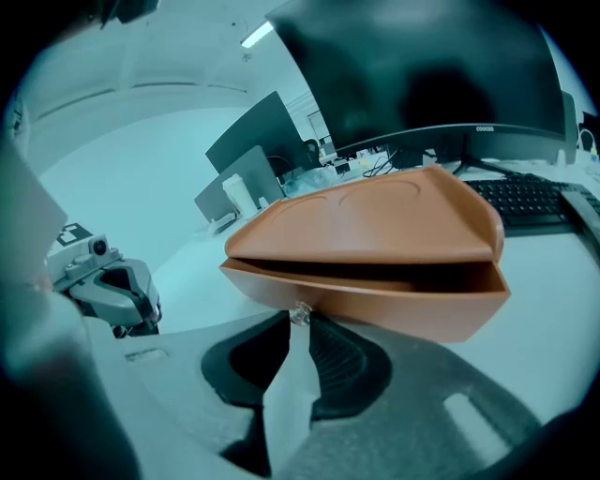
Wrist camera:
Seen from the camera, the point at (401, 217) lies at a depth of 8.7 cm.
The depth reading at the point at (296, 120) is 283.8 cm.
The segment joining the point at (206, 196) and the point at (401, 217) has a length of 105.5 cm.
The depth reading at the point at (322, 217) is 13.9 cm.
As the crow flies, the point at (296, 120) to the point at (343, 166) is 355.3 cm.
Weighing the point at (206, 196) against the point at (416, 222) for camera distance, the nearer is the point at (416, 222).
